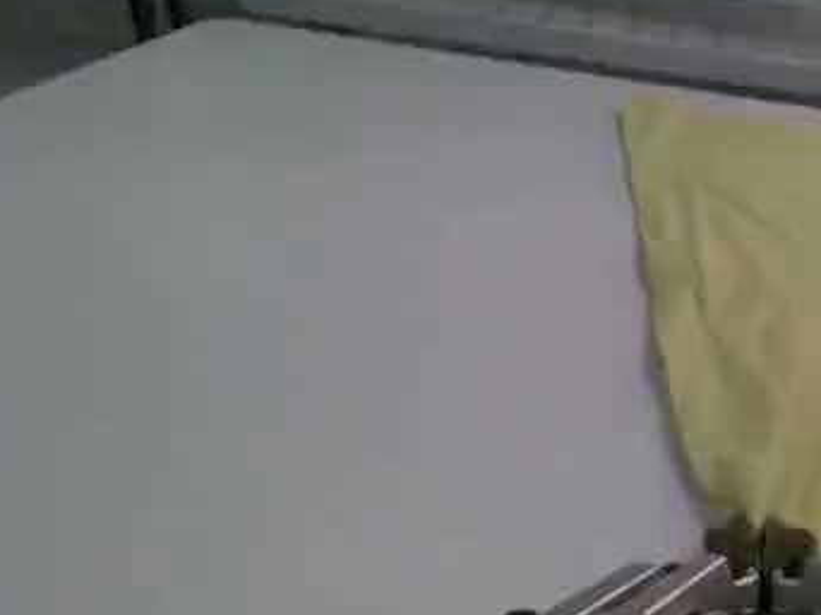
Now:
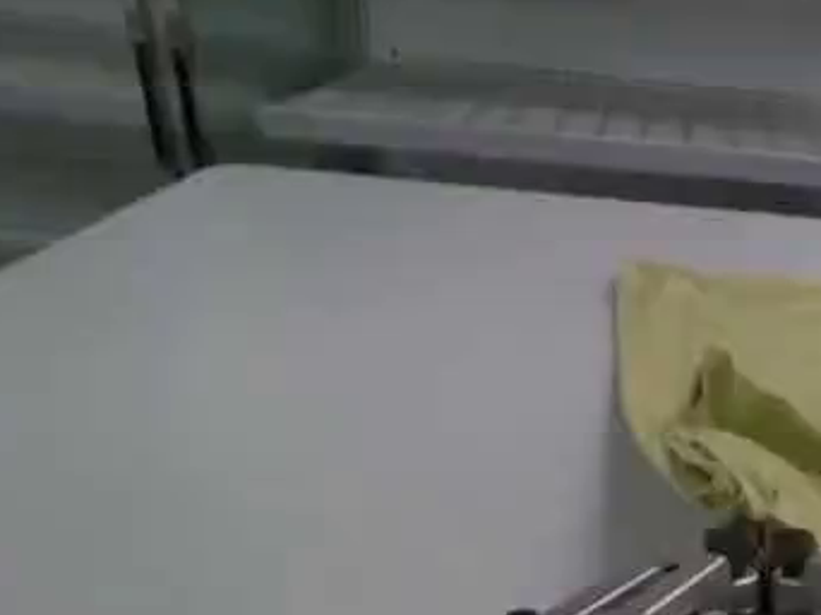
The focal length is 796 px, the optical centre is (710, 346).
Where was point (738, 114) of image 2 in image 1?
[724, 18]
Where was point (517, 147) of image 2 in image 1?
[503, 36]
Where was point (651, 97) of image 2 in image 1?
out of view
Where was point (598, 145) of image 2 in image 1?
[585, 38]
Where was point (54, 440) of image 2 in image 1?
[97, 233]
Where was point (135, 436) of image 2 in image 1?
[172, 234]
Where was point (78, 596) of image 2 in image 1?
[144, 348]
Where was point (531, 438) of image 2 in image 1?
[539, 259]
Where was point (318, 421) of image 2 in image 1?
[341, 234]
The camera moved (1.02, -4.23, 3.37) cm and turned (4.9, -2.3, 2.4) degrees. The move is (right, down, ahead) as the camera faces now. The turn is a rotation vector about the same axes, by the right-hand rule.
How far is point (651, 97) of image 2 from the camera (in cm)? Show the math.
In image 1: out of view, so can't triangulate
Depth by eye ~ 122.0 cm
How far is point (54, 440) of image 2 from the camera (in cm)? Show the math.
In image 1: (97, 233)
Lens distortion: too large to triangulate
Depth by eye ~ 28.6 cm
